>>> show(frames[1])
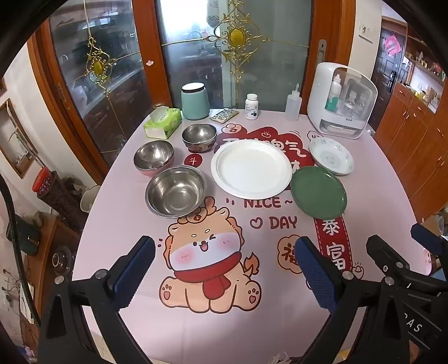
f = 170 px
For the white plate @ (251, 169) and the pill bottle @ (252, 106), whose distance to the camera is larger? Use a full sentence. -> Of the two, the white plate @ (251, 169) and the pill bottle @ (252, 106), the farther is the pill bottle.
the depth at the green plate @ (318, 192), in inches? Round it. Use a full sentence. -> From the viewpoint of this photo, the green plate @ (318, 192) is 17 in away.
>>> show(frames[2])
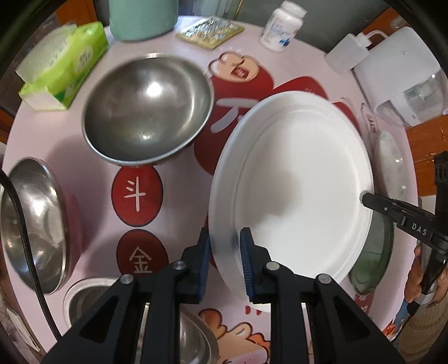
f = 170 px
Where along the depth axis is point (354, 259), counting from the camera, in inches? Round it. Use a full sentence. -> Point (354, 259) lies at roughly 7 in from the camera.
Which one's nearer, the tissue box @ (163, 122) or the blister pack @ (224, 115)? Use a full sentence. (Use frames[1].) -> Between the tissue box @ (163, 122) and the blister pack @ (224, 115), the one more in the foreground is the tissue box.
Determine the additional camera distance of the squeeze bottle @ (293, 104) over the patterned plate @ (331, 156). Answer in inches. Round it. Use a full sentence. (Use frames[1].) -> The depth of the squeeze bottle @ (293, 104) exceeds that of the patterned plate @ (331, 156) by 3 in.
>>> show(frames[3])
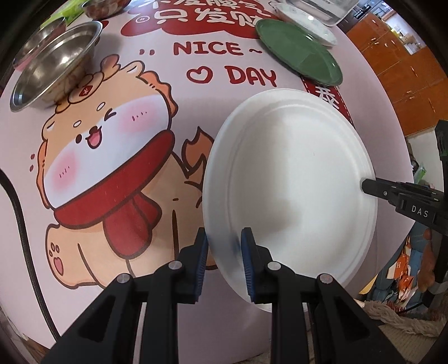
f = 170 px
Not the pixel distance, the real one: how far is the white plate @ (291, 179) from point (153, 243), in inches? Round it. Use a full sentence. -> The white plate @ (291, 179) and point (153, 243) sit about 5 in from each other.
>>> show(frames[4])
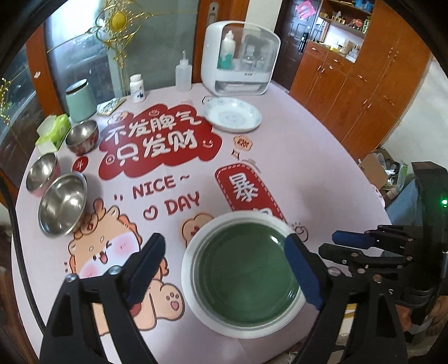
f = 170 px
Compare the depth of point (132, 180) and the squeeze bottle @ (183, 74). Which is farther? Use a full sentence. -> Between point (132, 180) and the squeeze bottle @ (183, 74), the object deeper in the scene is the squeeze bottle @ (183, 74).
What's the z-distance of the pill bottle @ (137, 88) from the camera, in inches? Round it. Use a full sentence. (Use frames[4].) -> The camera depth at the pill bottle @ (137, 88) is 18 in.
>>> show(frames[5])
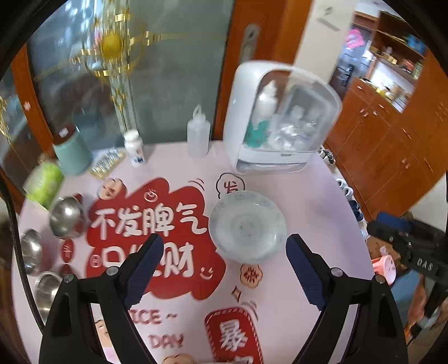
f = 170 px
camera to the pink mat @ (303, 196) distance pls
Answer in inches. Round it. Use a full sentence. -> Seen from the camera, the pink mat @ (303, 196) lies at a depth of 18 in.
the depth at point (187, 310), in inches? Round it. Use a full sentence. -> Point (187, 310) appears at a camera distance of 11 in.
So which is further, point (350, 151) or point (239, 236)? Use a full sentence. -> Measured from the camera, the farther of point (350, 151) and point (239, 236) is point (350, 151).
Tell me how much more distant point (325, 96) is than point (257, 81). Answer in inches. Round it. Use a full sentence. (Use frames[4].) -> From the camera, point (325, 96) is more distant than point (257, 81) by 39 in.
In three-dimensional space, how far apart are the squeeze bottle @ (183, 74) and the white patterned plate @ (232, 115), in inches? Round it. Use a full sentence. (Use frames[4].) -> distance from the squeeze bottle @ (183, 74) to the white patterned plate @ (232, 115) is roughly 10 in
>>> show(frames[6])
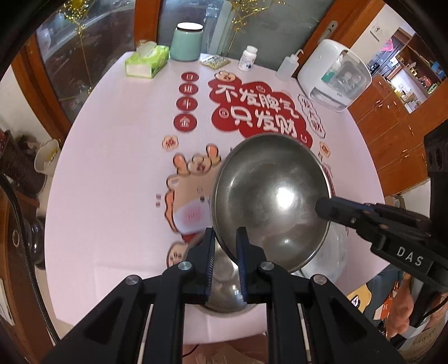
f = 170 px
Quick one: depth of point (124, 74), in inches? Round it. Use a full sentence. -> The distance from the camera to point (124, 74) is 16 in.
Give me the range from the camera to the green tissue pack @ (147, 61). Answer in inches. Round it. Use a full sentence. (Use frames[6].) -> Seen from the camera, the green tissue pack @ (147, 61) lies at a depth of 14 in.
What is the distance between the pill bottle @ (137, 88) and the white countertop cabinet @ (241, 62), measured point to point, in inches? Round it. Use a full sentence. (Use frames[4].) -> The distance separating the pill bottle @ (137, 88) and the white countertop cabinet @ (241, 62) is roughly 15 in.
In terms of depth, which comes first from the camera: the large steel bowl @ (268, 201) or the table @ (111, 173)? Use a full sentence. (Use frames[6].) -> Of the two, the large steel bowl @ (268, 201) and the table @ (111, 173), the one nearest the camera is the large steel bowl.
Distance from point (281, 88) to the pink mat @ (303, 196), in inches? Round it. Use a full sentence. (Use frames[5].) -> The Euclidean distance from the pink mat @ (303, 196) to point (281, 88) measures 12 in.
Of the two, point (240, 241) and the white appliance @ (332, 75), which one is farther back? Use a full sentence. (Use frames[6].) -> When point (240, 241) and the white appliance @ (332, 75) are compared by camera distance, the farther is the white appliance @ (332, 75).
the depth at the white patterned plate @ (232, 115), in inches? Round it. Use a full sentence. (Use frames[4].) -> The white patterned plate @ (232, 115) sits 20 in from the camera.
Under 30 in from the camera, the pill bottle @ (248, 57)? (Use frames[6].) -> Yep.
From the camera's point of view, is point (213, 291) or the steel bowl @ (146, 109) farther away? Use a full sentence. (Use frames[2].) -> Of the steel bowl @ (146, 109) and point (213, 291), the camera is farther from point (213, 291).
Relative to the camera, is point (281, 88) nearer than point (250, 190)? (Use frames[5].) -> Yep.
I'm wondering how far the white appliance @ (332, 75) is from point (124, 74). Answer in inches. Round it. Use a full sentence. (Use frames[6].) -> A string stretched from point (124, 74) to the white appliance @ (332, 75) would measure 30 in.
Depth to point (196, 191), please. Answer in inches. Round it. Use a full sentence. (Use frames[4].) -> Point (196, 191) lies at roughly 14 in from the camera.
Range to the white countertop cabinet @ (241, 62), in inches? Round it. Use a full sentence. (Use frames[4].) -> The estimated depth of the white countertop cabinet @ (241, 62) from the camera is 19 in.
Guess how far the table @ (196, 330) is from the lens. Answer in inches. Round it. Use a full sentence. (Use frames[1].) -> Judging by eye, the table @ (196, 330) is 10 in from the camera.
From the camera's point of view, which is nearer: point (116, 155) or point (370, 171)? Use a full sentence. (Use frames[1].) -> Of point (116, 155) and point (370, 171), the one in front from the camera's view is point (370, 171).
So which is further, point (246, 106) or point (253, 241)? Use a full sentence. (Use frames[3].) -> Of point (246, 106) and point (253, 241), the camera is farther from point (246, 106).
